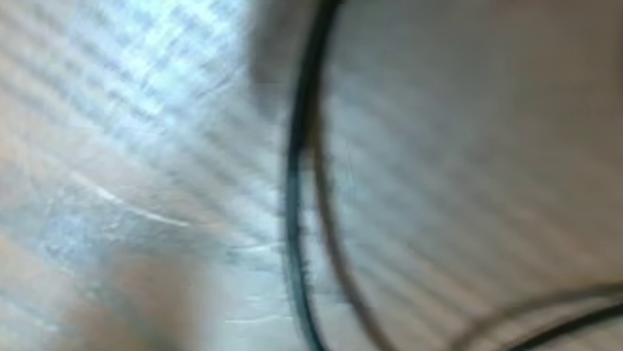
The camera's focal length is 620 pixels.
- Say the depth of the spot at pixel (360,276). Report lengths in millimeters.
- The spot at pixel (360,276) sits about 155 millimeters away.
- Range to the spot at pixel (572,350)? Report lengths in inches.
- The depth is 6.2 inches.
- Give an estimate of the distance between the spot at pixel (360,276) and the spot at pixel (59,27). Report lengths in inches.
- Approximately 3.5 inches.
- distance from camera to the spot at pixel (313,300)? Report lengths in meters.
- 0.163 meters from the camera.
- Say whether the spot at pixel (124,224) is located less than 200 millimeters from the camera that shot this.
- yep
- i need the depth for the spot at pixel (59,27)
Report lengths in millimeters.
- 127 millimeters, roughly.
